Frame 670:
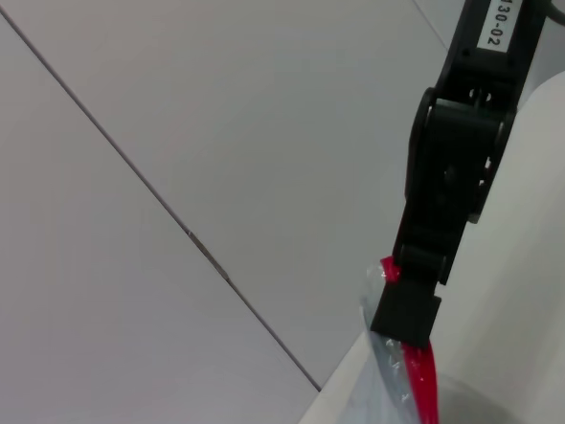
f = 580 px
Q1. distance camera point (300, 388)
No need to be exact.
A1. I'd estimate 42 cm.

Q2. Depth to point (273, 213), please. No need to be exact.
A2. It's about 44 cm away.

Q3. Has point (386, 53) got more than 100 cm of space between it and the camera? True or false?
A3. false

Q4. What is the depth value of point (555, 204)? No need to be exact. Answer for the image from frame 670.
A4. I'd say 48 cm.

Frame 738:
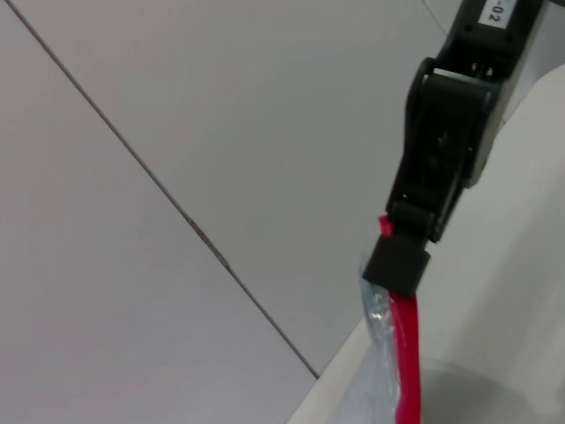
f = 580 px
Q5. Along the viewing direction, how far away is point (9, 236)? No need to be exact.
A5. The camera is 33 cm from point (9, 236).

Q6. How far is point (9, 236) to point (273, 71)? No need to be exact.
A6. Estimated: 24 cm.

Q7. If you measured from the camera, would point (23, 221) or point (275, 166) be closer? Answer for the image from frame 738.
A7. Point (23, 221).

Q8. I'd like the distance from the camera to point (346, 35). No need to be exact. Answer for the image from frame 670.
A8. About 52 cm from the camera.

